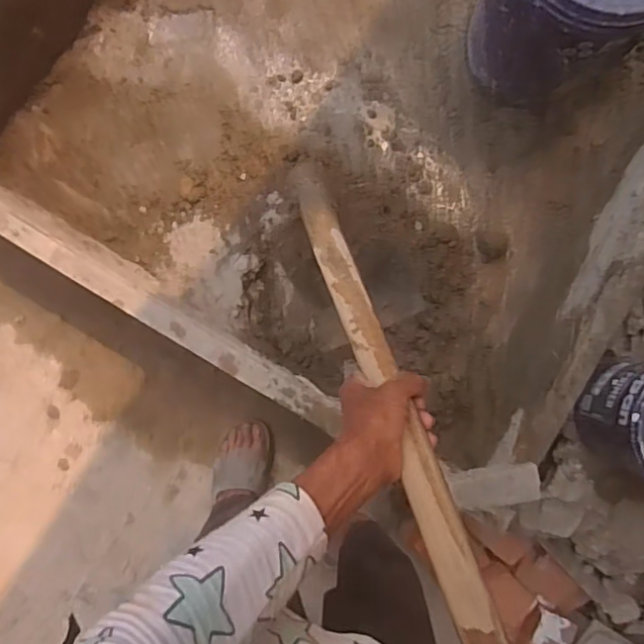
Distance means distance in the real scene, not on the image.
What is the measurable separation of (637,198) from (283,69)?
0.728m

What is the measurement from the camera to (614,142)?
1.212 m

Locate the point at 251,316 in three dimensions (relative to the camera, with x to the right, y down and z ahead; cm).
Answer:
(-13.3, -1.0, 106.3)

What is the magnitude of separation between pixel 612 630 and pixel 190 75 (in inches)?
53.89

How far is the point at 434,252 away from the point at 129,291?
0.612 m

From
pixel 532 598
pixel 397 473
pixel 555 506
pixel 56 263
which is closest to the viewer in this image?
pixel 397 473

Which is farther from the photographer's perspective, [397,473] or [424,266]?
[424,266]

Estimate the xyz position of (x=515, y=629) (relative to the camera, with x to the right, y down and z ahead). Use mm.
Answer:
(367, 585, 1078)

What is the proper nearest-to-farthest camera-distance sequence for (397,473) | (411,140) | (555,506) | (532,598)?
1. (397,473)
2. (555,506)
3. (532,598)
4. (411,140)

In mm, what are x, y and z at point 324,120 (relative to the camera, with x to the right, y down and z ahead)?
(5, -425, 1211)

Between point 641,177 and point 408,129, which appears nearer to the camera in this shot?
point 641,177

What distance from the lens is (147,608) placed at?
332 mm

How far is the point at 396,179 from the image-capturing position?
47.84 inches

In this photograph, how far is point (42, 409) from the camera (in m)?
1.153

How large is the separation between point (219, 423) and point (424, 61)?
0.875m

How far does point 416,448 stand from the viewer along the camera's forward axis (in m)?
0.493

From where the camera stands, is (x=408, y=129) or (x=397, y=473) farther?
(x=408, y=129)

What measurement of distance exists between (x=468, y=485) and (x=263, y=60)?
92.4 cm

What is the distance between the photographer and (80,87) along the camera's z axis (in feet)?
3.805

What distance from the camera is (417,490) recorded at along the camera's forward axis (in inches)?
18.45

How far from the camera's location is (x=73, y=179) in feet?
3.773

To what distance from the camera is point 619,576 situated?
1.056m

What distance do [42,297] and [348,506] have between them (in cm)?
93.9
